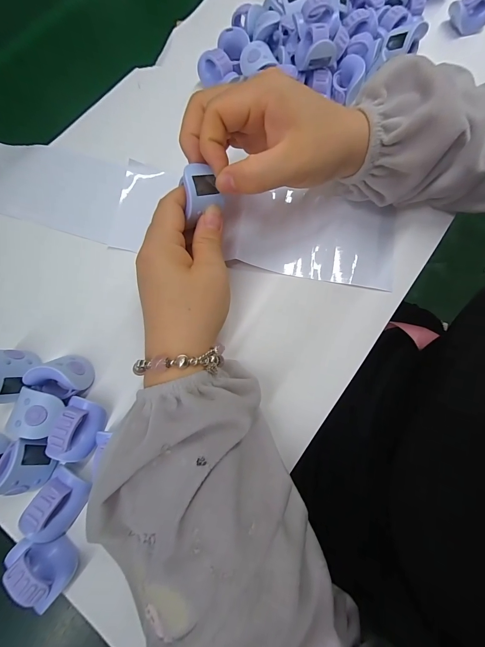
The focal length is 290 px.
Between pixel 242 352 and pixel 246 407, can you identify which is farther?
pixel 242 352

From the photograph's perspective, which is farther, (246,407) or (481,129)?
(481,129)

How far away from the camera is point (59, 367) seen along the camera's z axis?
205 millimetres

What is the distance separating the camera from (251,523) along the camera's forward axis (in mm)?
144

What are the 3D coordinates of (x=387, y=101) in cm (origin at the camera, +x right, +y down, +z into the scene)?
(9.9, -15.1, 19.4)

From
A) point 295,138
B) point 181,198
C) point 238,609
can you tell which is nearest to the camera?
point 238,609

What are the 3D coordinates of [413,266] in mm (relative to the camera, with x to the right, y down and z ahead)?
(149, -49, 249)

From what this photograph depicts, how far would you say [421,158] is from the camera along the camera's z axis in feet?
0.621

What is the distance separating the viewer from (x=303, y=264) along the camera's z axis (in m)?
0.253

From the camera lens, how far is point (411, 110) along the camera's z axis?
0.616 feet

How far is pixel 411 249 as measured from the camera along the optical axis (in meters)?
0.254

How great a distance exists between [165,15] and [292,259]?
39.19 inches

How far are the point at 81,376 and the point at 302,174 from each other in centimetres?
21.0

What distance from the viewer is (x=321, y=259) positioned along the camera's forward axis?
25.4 centimetres

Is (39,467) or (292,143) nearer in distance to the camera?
(292,143)

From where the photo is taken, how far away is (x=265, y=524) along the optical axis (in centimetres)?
14.6

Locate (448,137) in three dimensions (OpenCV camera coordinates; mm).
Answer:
(128, -116, 178)

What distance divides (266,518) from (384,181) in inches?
9.33

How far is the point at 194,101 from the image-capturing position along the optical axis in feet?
0.630

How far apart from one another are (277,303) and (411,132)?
147mm

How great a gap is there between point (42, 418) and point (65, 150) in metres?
0.263

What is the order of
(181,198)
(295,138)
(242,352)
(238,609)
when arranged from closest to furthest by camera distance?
(238,609), (295,138), (181,198), (242,352)

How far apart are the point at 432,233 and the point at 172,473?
0.284m
